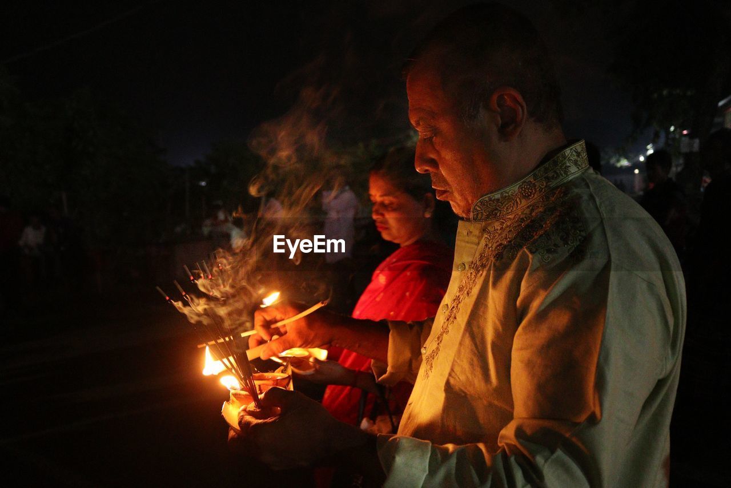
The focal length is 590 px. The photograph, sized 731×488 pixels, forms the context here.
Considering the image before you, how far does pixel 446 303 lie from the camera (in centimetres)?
143

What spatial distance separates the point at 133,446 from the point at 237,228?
17.7 feet

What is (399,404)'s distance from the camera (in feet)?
8.79

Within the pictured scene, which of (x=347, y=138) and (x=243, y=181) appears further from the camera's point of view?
(x=243, y=181)

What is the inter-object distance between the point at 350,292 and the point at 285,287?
349cm

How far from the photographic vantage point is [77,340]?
877 centimetres

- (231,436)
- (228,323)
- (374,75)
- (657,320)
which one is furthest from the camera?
(374,75)

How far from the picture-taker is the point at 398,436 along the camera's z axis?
1155 millimetres

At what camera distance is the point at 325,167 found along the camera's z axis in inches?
152

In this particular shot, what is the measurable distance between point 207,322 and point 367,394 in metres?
1.24

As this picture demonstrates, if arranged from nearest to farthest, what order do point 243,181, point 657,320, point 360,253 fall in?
point 657,320 < point 360,253 < point 243,181

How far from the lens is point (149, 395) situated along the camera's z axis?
19.6 feet

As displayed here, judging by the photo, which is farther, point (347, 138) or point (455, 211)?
point (347, 138)

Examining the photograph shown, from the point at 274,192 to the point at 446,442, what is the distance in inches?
241

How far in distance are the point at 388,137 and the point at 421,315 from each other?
899 millimetres

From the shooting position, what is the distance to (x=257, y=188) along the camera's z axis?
3.46m

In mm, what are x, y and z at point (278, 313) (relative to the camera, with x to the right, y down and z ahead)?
(-346, 279, 2350)

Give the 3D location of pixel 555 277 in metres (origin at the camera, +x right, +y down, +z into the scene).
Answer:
(0.34, 0.06, 1.04)

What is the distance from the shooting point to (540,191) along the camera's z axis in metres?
1.23

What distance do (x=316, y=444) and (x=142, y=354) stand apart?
23.3ft

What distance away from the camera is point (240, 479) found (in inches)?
158

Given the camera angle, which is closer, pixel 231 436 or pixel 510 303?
pixel 510 303

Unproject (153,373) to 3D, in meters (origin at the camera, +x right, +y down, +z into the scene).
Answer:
(-2.44, 1.50, 6.79)
